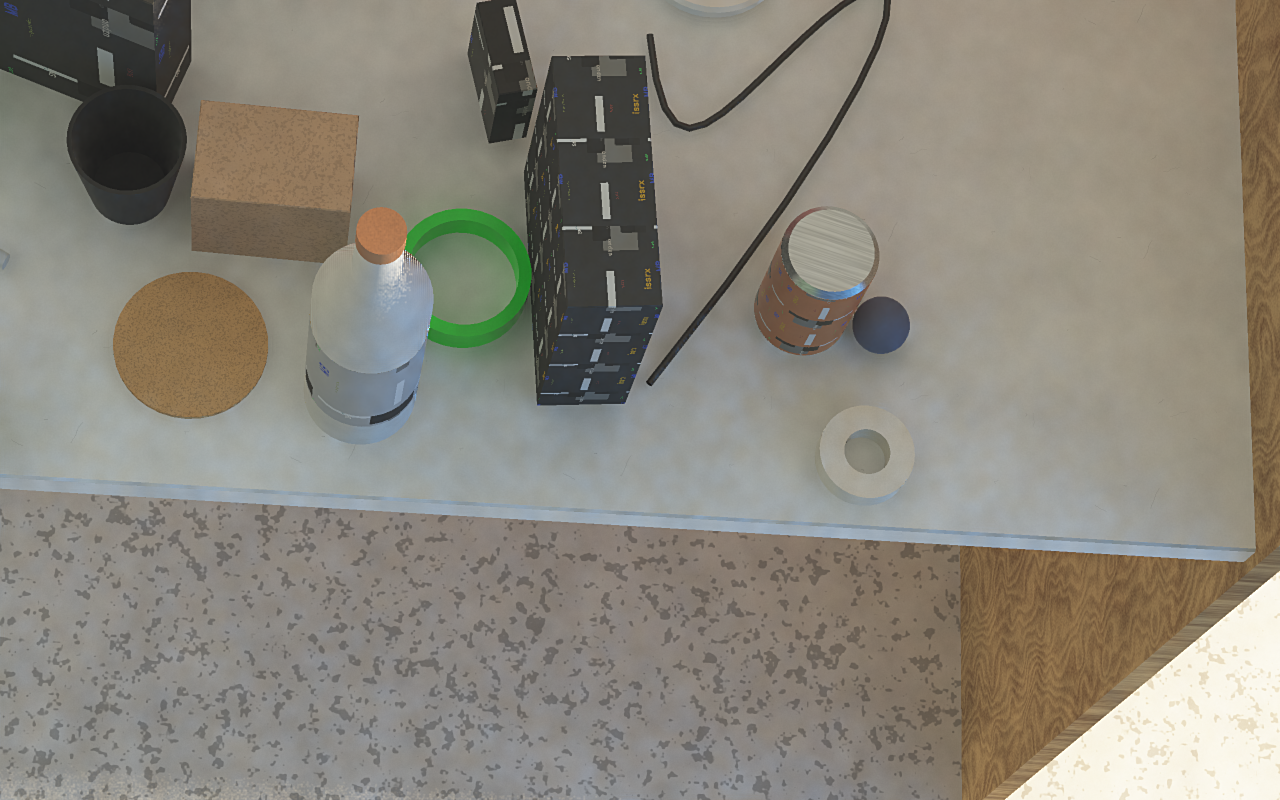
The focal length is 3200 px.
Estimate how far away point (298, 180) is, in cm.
210.6
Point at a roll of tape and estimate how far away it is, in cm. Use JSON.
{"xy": [505, 244], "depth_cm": 220.0}
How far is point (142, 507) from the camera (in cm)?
307.8
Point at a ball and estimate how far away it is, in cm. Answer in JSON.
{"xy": [881, 325], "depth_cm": 219.2}
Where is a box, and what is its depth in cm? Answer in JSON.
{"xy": [502, 70], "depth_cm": 216.4}
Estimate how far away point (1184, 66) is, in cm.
232.7
